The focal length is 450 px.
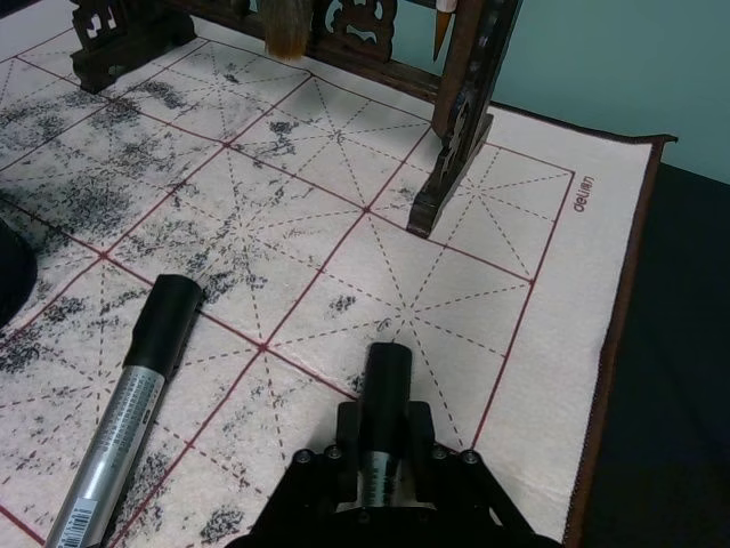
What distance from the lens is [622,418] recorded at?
0.18 metres

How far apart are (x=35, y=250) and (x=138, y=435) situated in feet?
0.39

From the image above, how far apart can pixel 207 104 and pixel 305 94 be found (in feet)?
0.22

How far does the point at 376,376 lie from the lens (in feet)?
0.54

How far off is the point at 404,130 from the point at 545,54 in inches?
4.15

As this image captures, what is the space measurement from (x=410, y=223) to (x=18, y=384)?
0.621 ft

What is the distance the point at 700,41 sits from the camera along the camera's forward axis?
252 mm

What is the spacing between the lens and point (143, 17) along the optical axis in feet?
0.99

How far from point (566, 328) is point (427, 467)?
0.11 meters

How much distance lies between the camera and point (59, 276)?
21.2cm

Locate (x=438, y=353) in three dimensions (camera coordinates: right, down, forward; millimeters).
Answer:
(34, 35, 200)

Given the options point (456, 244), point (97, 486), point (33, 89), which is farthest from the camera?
point (33, 89)

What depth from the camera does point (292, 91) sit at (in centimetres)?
31.1

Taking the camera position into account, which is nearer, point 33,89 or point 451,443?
point 451,443

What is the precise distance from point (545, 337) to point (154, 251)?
0.637 feet

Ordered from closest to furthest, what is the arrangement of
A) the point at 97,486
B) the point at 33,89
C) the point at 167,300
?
the point at 97,486 → the point at 167,300 → the point at 33,89

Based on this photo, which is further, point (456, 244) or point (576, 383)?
point (456, 244)

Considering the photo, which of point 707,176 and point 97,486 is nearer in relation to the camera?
point 97,486

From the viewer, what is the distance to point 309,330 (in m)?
0.20

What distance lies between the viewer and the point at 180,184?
0.826ft

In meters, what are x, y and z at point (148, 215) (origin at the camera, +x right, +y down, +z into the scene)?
(-0.113, -0.031, 0.237)

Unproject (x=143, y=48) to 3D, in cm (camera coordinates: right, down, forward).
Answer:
(-15.4, -15.9, 31.3)

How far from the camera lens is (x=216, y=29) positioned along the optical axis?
1.165 ft
